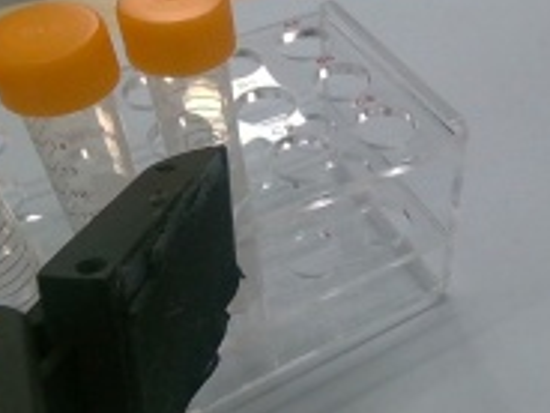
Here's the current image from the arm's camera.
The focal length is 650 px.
Estimate depth: pixel (408, 312). Answer in a sentence.
=> I'd say 21.3 cm.
Please tell me whether pixel (180, 85) or pixel (336, 234) is farther from the camera. Answer in a sentence.
=> Pixel (336, 234), it's more distant.
What's the camera depth reading for pixel (285, 118)? Tell me briefly.
=> 18.0 cm from the camera.
camera to pixel (396, 94) distance pls
Answer in a sentence.
=> I'd say 18.0 cm.
